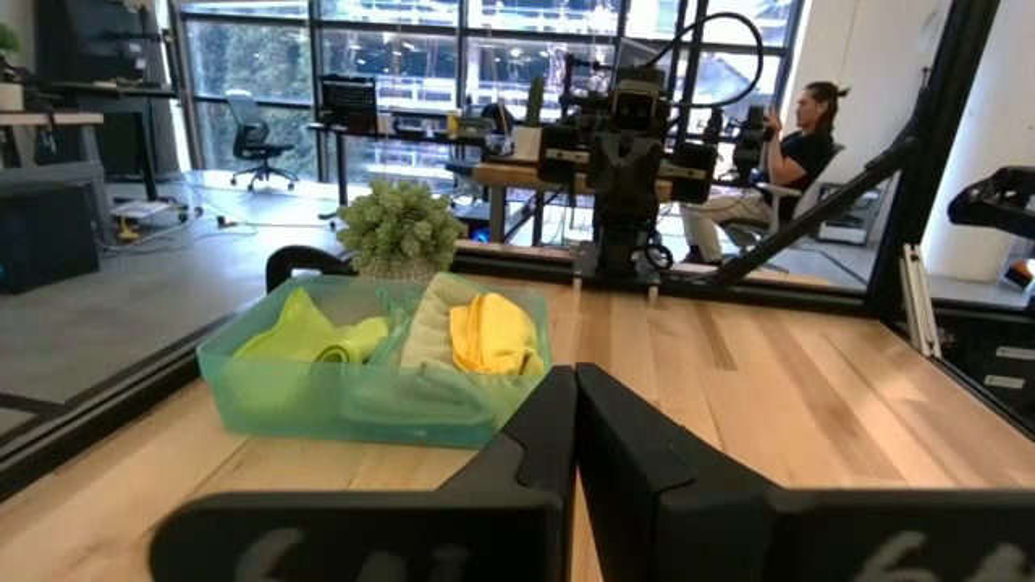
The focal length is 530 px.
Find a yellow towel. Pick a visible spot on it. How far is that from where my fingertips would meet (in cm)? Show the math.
Where the fingertips would meet: pixel (570, 388), depth: about 11.0 cm
Yellow towel: pixel (494, 337), depth: about 42.7 cm
Ahead = object depth - fingertip depth = 42.7 - 11.0 = 31.7 cm
Right of the fingertips: about -3.3 cm
Down from the fingertips: about 1.4 cm
Straight-line distance = sqrt(ahead^2 + right^2 + down^2) = sqrt(31.7^2 + (-3.3)^2 + 1.4^2) = 31.9 cm
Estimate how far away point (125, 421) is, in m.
0.382
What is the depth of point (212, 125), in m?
4.316
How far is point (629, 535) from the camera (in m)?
0.069
